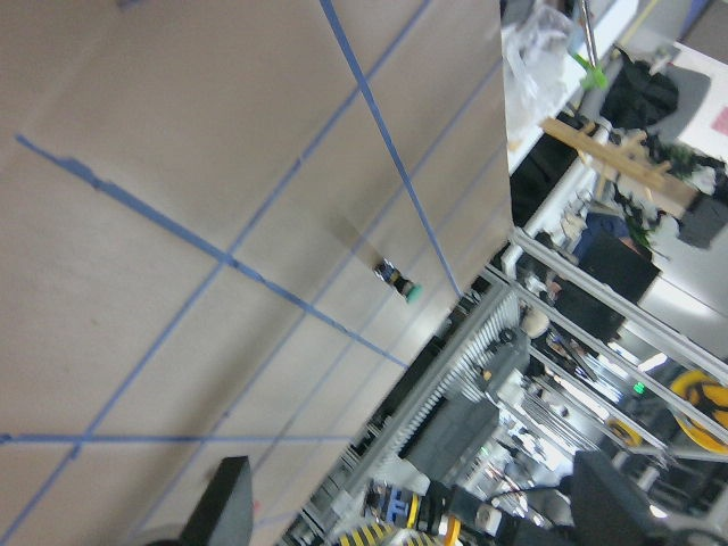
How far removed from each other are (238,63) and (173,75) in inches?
2.36

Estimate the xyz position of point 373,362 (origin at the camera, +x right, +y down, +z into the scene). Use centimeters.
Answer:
(1.5, 20.1, 121.9)

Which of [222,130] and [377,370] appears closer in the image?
[222,130]

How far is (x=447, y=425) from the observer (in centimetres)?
208.7

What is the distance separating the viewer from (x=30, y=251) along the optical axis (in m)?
0.39

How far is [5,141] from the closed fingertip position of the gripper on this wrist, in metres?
0.33

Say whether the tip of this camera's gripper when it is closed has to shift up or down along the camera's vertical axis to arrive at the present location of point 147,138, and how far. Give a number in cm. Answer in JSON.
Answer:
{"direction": "up", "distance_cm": 16.4}

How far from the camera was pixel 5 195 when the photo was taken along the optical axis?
0.35 m

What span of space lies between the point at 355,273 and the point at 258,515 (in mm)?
711

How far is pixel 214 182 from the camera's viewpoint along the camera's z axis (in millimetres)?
492

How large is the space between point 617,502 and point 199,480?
864 mm

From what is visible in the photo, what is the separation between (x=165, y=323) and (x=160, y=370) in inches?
3.00

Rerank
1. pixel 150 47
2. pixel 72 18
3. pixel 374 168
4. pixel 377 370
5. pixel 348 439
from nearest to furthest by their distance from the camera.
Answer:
pixel 72 18, pixel 150 47, pixel 374 168, pixel 377 370, pixel 348 439

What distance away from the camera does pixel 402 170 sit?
2.497 ft

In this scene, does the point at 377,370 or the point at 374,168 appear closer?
the point at 374,168

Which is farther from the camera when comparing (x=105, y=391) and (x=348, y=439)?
(x=348, y=439)

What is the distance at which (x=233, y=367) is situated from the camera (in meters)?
0.73

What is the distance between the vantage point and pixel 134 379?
578 mm

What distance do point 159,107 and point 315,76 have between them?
16.7 centimetres

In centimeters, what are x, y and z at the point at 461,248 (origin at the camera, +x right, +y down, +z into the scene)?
(21.6, -6.1, 121.2)

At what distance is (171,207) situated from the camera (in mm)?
470

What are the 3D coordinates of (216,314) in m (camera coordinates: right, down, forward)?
(-0.177, 0.046, 0.622)

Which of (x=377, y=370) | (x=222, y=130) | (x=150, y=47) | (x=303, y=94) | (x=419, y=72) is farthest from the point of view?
(x=377, y=370)

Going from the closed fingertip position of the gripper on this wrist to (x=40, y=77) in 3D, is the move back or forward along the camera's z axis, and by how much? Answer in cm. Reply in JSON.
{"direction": "forward", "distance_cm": 16.5}

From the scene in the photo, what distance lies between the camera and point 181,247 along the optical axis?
1.672ft

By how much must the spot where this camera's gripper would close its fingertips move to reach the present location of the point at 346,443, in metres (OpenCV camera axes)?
(-0.069, 0.404, 1.289)

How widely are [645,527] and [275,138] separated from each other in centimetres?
47.5
